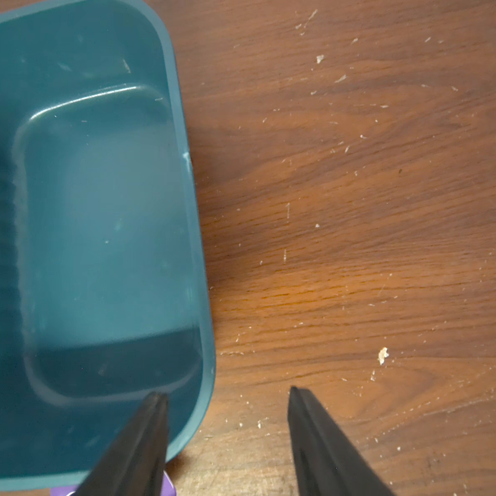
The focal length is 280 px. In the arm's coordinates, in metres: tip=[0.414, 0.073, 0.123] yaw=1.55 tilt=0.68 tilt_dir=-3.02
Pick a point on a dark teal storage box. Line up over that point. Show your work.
Dark teal storage box: pixel (58, 298)
Going straight down, the gripper lands at: (233, 358)
Error right in the picture ≈ -0.131 m
Error up in the picture ≈ 0.038 m
Picture right, in the arm's axes = (cos(yaw), sin(yaw)) = (cos(1.55), sin(1.55)) = (0.021, 1.000)
Picture up, in the arm's axes = (-sin(yaw), cos(yaw)) = (-1.000, 0.021)
Move = error right · picture right + error up · picture up = -0.131 · (0.021, 1.000) + 0.038 · (-1.000, 0.021) = (-0.041, -0.130) m
Goal = tip + move = (0.414, 0.073) + (-0.041, -0.130) = (0.373, -0.057) m
Distance to move = √((-0.041)² + (-0.130)²) = 0.136 m
Lined up before moving (within 0.02 m)? 0.136 ≥ 0.02, so no
